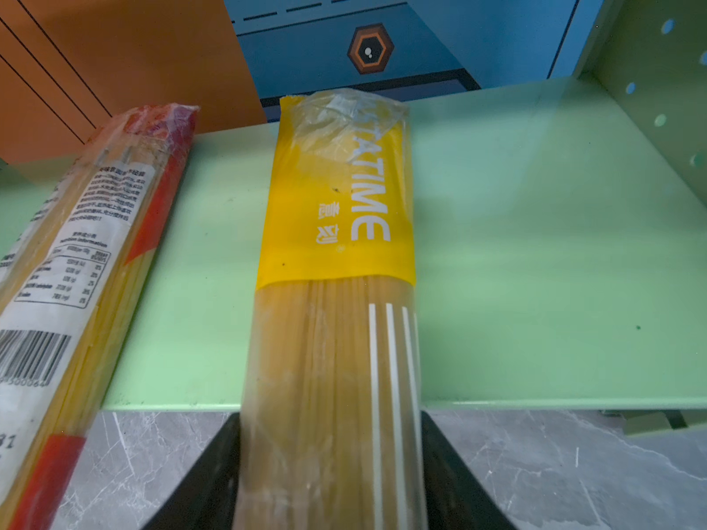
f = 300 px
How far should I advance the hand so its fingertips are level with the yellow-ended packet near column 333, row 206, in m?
0.065 m in the pointing direction.
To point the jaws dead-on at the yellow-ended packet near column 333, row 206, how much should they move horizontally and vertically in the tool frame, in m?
The gripper should go 0.002 m right and 0.046 m up.
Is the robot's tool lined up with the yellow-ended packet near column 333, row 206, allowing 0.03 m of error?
no
